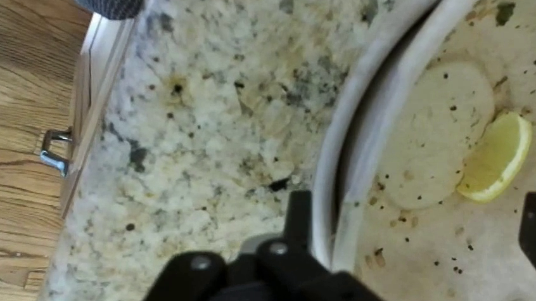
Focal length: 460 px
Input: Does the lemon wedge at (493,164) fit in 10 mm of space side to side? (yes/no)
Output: No
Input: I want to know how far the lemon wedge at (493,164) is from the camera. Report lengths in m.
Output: Approx. 0.268 m
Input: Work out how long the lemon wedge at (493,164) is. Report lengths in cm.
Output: Approx. 5.5 cm
